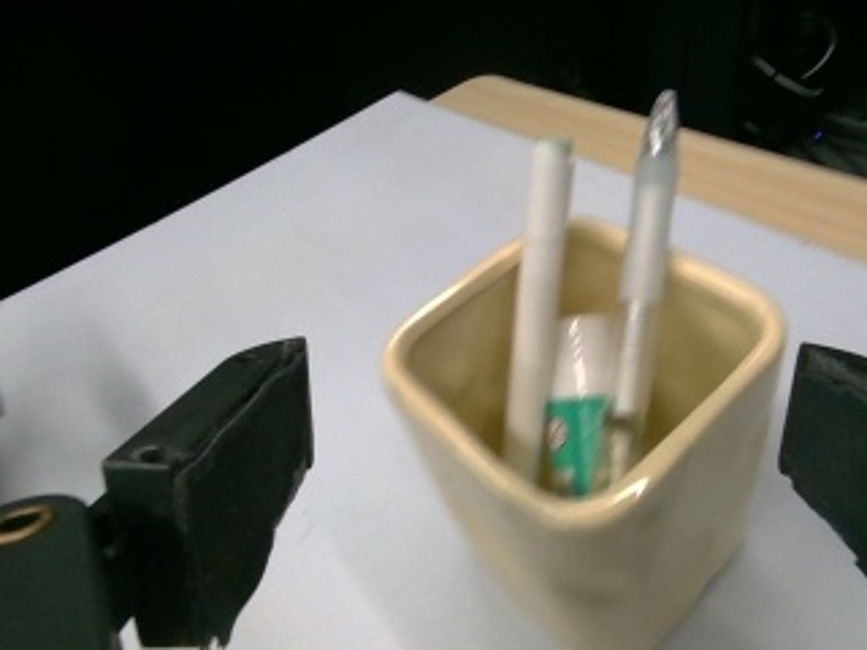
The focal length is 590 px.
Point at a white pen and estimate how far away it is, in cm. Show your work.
Location: (657, 169)
Opposite edges: (620, 283), (663, 288)
Apparent size = √((663 − 620)² + (288 − 283)²) = 43 px
Actual size ≈ 1.2 cm
Distance from the camera = focal length × actual size ÷ apparent size = 590 × 1.2 ÷ 43 = 16.5 cm
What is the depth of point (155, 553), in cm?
5.9
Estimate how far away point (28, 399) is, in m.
0.354
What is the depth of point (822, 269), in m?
0.286
